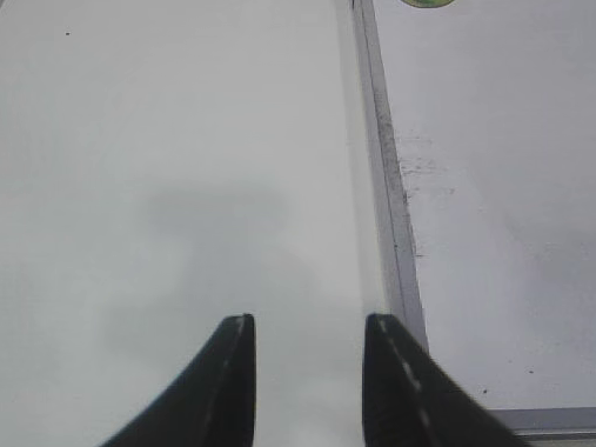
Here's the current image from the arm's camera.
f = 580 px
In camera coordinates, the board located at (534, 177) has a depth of 39.5 cm.
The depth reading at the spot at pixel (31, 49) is 51.8 cm.
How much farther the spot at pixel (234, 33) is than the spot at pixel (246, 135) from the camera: 8.1 cm.
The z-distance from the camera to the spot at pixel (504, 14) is 50.8 cm.
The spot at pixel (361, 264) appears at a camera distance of 36.1 cm.
